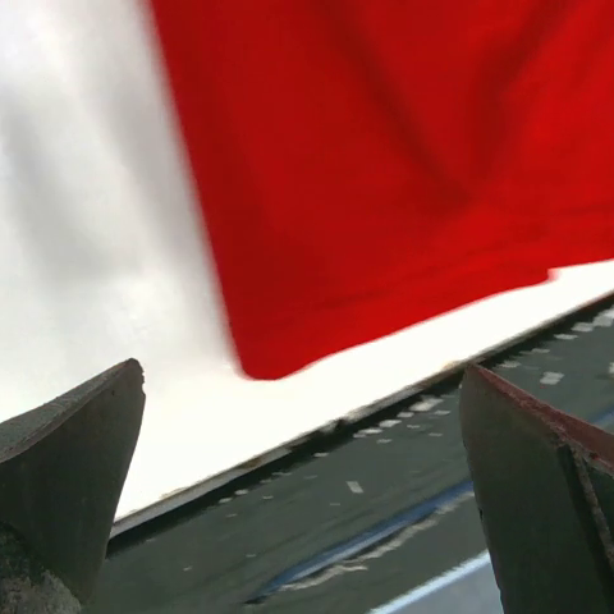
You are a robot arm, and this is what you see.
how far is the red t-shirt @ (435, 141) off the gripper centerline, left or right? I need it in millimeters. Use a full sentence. The side offset from the fingertips to the red t-shirt @ (435, 141) works out to 45 millimeters to the right.
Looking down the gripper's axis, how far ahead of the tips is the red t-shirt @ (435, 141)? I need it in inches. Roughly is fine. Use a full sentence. Counting only the direction the gripper points, the red t-shirt @ (435, 141) is ahead of the jaw tips by 3 inches.
